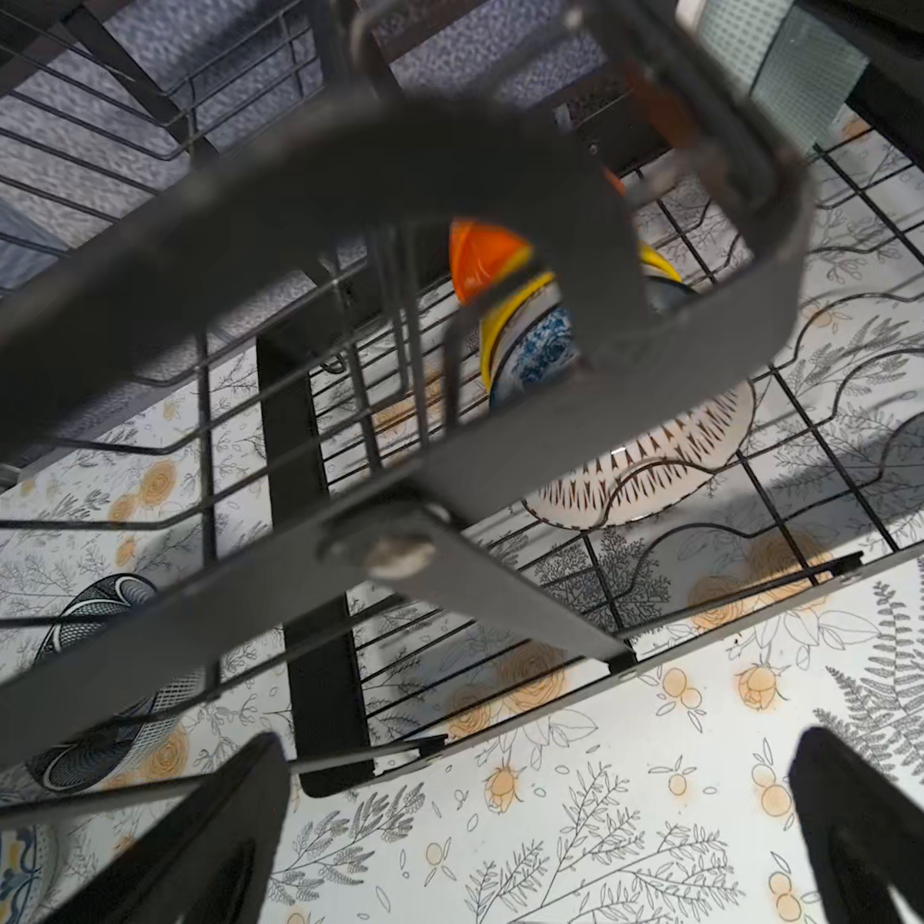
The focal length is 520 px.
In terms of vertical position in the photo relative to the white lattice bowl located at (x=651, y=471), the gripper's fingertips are further down.
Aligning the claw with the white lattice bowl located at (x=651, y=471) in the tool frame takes 63mm to the right and 44mm down.
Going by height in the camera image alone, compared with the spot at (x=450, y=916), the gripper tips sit higher.
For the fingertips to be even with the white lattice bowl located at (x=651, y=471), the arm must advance 185mm.
